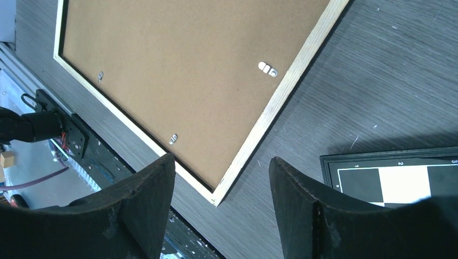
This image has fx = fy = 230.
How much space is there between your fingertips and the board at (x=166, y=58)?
232 millimetres
